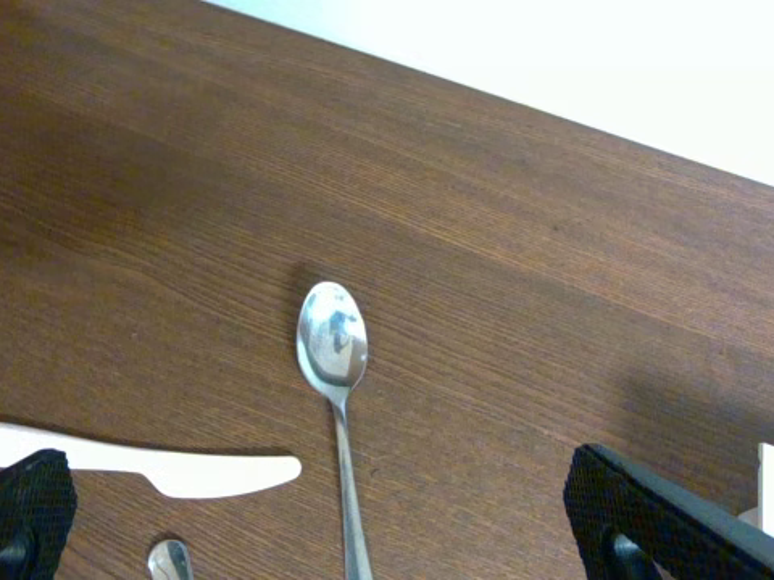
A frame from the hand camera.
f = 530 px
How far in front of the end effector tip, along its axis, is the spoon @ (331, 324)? 187 mm.
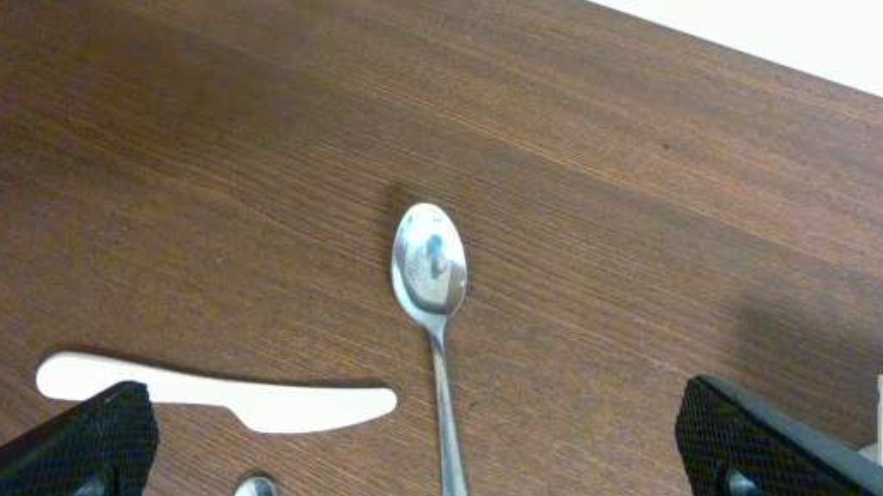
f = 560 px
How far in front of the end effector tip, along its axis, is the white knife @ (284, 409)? 134 mm.
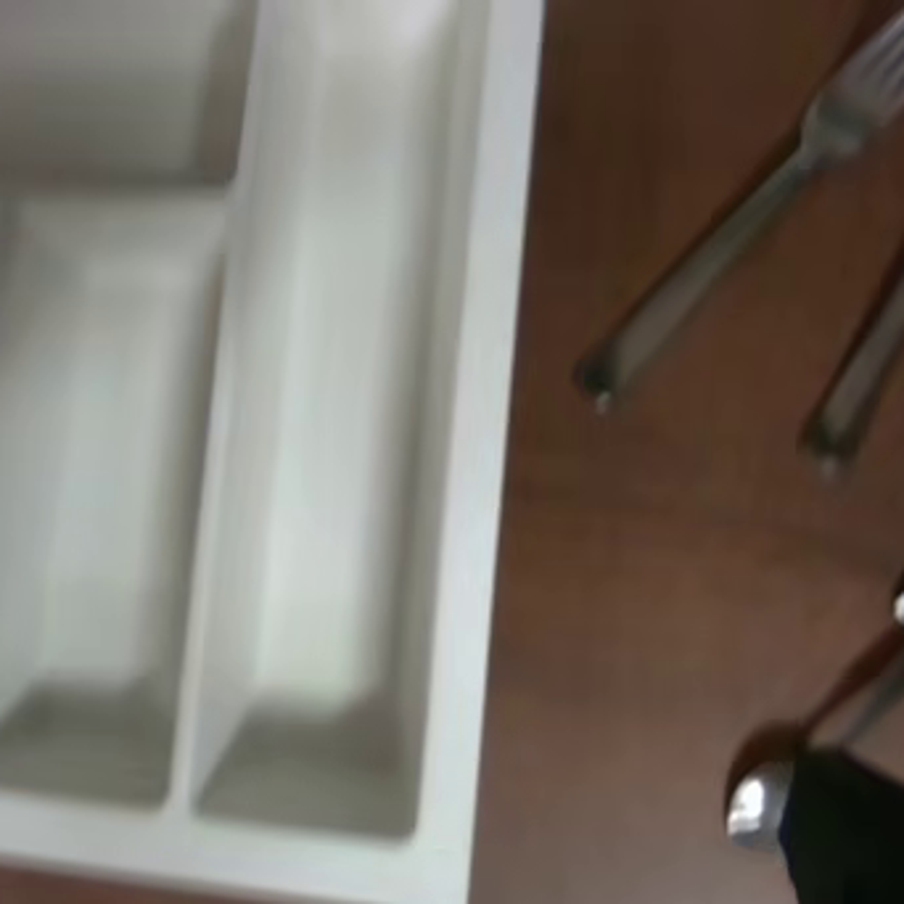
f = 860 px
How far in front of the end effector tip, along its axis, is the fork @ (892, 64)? 285 mm.
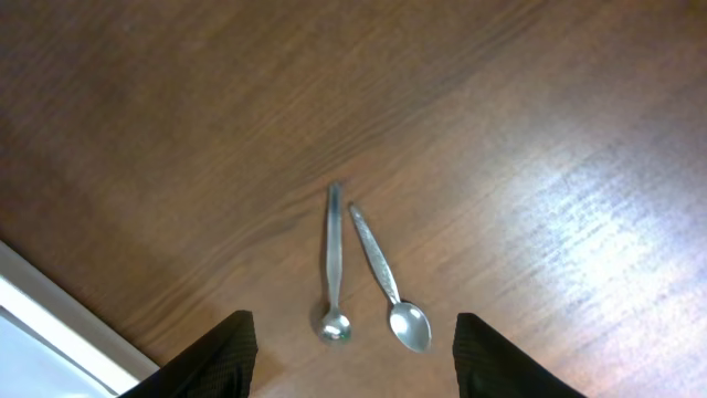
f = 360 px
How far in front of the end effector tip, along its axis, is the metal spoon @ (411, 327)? 149 mm.
